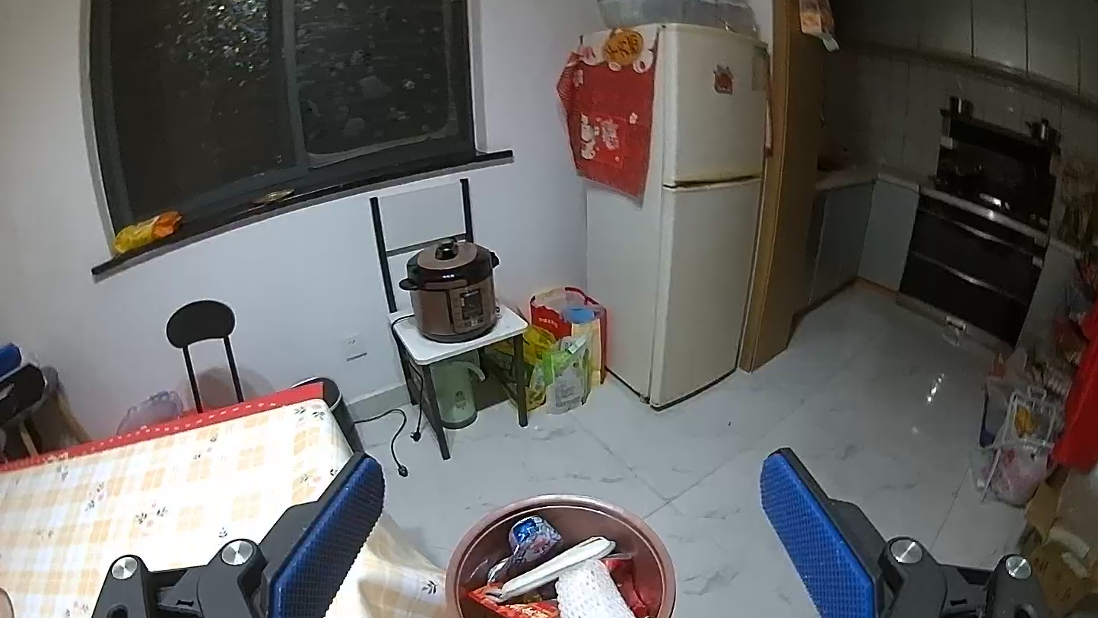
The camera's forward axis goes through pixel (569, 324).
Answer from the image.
so where's the rice cooker relative to the camera? x, y, z please, in cm, axes x right, y down, z forward.
-33.9, -11.7, 131.4
